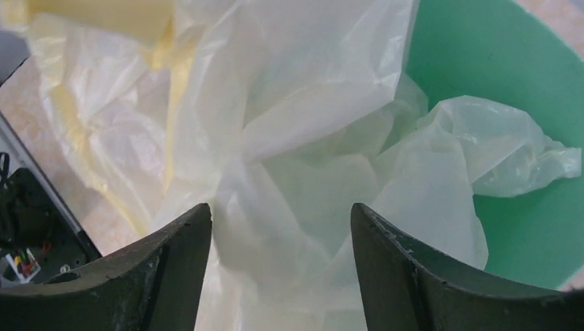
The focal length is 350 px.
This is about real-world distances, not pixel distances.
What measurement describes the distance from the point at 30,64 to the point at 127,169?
49.9 cm

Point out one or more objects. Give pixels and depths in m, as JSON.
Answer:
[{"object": "bin", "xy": [504, 63], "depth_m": 0.235}, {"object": "bag", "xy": [512, 155], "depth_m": 0.216}]

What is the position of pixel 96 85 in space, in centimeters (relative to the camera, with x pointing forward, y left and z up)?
(22.6, 12.9, 5.2)

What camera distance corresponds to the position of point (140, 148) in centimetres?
24.2

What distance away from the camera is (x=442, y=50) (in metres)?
0.281

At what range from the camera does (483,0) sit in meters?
0.211

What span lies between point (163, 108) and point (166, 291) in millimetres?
160

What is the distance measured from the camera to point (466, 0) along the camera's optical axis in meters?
0.219

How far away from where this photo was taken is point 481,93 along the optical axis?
284 mm

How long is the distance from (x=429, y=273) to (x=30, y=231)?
1.921 feet

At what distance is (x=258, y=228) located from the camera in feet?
0.507

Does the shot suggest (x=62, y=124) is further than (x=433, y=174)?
Yes

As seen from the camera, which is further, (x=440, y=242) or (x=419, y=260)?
(x=440, y=242)

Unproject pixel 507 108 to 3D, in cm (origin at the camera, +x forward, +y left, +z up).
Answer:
(21.1, -13.2, 3.5)

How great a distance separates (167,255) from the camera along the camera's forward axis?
9.4 cm

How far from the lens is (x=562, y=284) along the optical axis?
7.11 inches

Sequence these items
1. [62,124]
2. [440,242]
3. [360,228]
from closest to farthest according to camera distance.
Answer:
[360,228] → [440,242] → [62,124]
